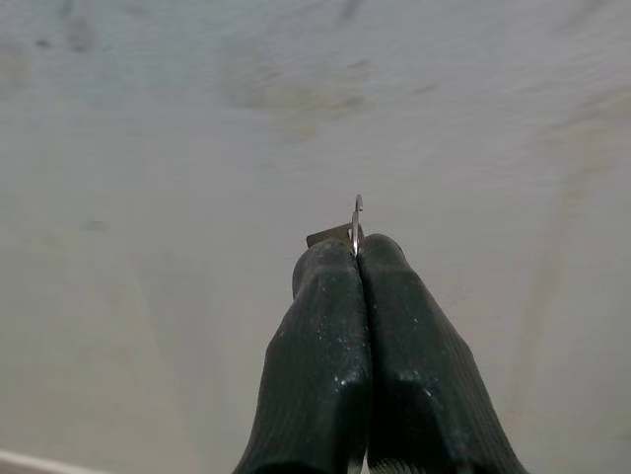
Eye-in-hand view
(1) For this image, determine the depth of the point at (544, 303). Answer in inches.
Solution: Somewhere near 15.2 inches.
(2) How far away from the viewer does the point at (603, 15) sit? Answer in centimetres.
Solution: Close to 27.1 centimetres.
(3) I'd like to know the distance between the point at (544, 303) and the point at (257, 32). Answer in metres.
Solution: approx 0.358 metres
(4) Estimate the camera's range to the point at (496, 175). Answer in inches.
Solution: Maybe 13.3 inches.
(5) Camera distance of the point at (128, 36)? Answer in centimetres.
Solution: Roughly 35.2 centimetres from the viewpoint.
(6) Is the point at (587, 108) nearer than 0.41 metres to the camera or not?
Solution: yes
